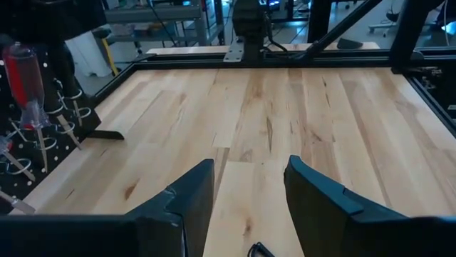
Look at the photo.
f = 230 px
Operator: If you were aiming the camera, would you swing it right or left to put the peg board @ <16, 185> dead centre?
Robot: Left
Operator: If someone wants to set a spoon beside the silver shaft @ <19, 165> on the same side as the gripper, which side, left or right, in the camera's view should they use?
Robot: Right
